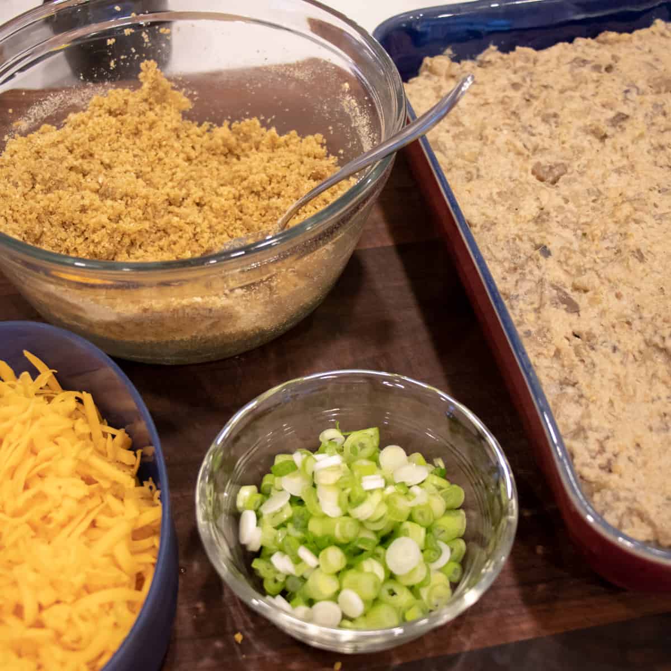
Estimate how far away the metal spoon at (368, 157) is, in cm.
36.7
